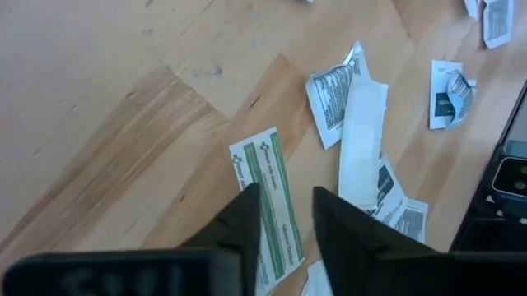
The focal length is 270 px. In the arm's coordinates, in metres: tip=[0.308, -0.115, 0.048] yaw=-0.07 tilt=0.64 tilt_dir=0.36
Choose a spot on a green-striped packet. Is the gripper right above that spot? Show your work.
Green-striped packet: pixel (257, 157)
Spot straight below the gripper: (243, 180)
Offset right in the image ≈ 0.009 m
Offset up in the image ≈ 0.012 m
Image right, in the arm's axes = (cos(yaw), sin(yaw)) = (cos(-0.07), sin(-0.07)) = (0.998, -0.070)
Image up, in the arm's axes = (-sin(yaw), cos(yaw)) = (0.070, 0.998)
Move = offset right × image right + offset up × image up = 0.009 × (0.998, -0.070) + 0.012 × (0.070, 0.998) = (0.010, 0.011) m
New position = tip + move = (0.308, -0.115) + (0.010, 0.011) = (0.318, -0.104) m
Length of the move = √(0.010² + 0.011²) = 0.015 m
Lined up (within 0.02 m)? 0.015 < 0.02, so yes
